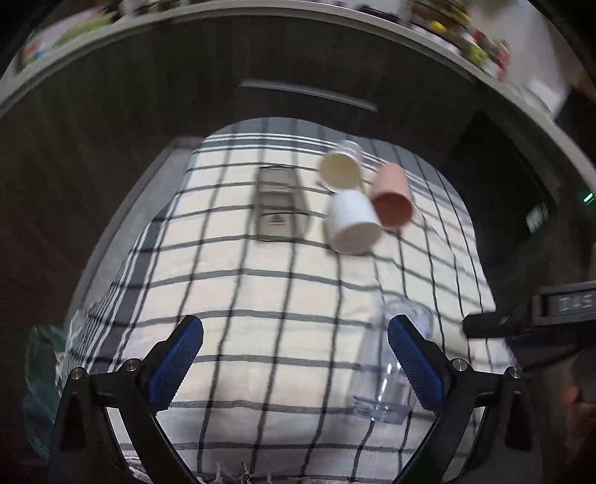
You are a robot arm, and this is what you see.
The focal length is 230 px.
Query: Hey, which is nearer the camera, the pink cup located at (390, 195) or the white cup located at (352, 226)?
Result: Closer: the white cup
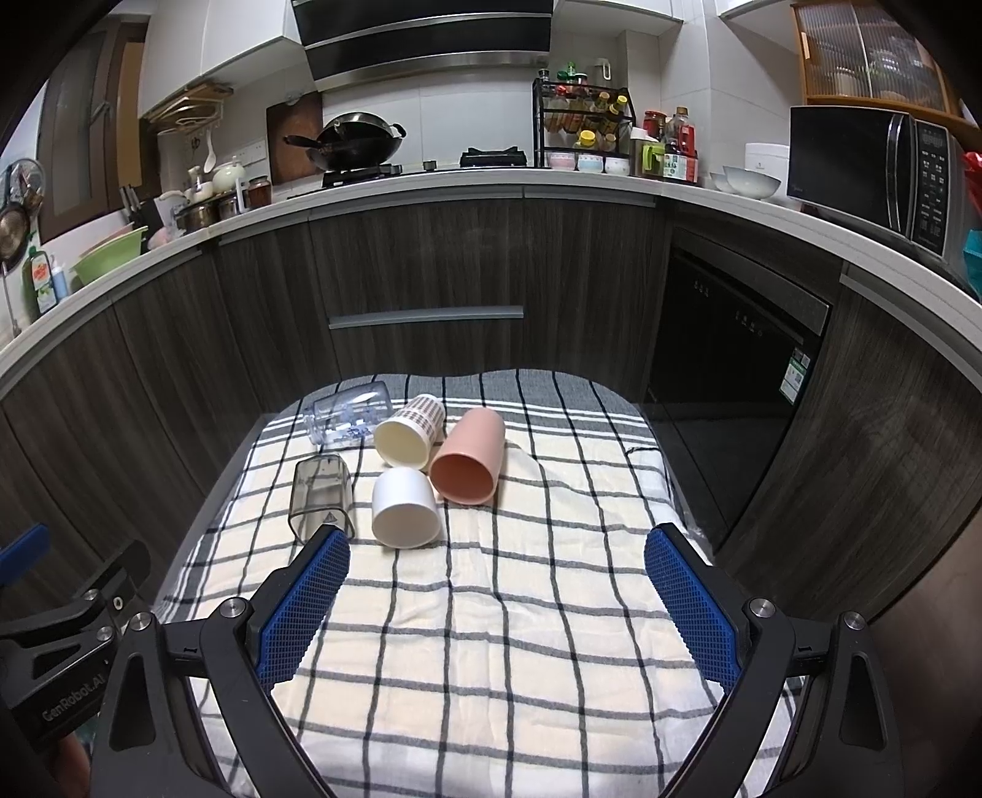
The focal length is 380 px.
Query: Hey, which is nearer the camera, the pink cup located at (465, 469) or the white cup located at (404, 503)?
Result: Closer: the white cup
